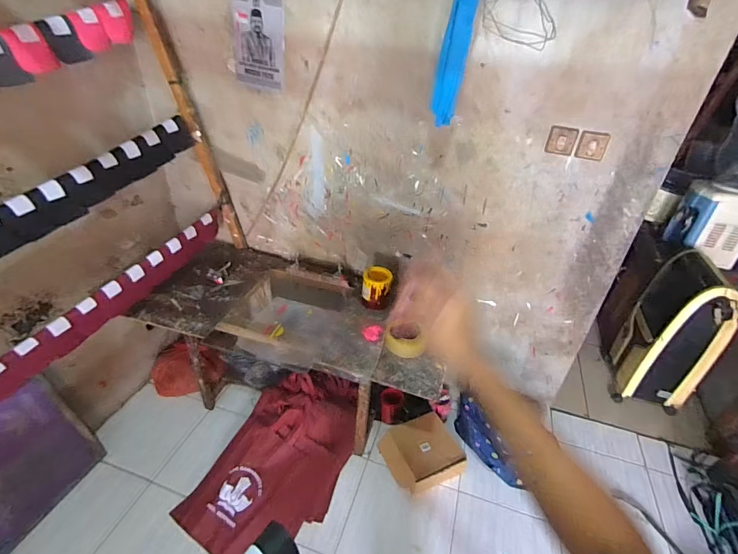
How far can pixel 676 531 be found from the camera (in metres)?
1.430

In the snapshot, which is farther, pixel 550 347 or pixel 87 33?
pixel 550 347

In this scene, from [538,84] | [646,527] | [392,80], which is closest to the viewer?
[538,84]

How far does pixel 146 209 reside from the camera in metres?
1.777

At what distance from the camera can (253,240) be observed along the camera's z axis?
186.8cm

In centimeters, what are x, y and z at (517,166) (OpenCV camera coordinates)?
(50.4, -37.3, 130.8)

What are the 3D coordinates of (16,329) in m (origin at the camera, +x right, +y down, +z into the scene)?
(-1.218, 0.180, 1.334)

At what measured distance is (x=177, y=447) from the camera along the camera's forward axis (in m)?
1.696

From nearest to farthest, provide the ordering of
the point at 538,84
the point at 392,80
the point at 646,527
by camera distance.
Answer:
1. the point at 538,84
2. the point at 392,80
3. the point at 646,527

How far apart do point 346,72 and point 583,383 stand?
1942 millimetres

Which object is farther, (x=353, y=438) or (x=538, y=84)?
(x=353, y=438)

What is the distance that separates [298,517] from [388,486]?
366mm

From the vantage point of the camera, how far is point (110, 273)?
1706 mm

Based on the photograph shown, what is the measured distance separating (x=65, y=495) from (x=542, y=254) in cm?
198.0

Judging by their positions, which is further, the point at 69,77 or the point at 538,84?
the point at 69,77

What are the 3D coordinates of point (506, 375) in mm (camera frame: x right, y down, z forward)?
(620, 441, 1736)

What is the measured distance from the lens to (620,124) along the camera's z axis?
3.761 ft

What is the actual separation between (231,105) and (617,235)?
149.4cm

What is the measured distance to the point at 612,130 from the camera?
3.806ft

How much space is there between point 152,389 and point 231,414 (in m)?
0.446

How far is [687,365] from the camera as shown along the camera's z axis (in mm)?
1799

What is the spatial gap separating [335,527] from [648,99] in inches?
68.58

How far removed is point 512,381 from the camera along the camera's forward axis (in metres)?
1.731
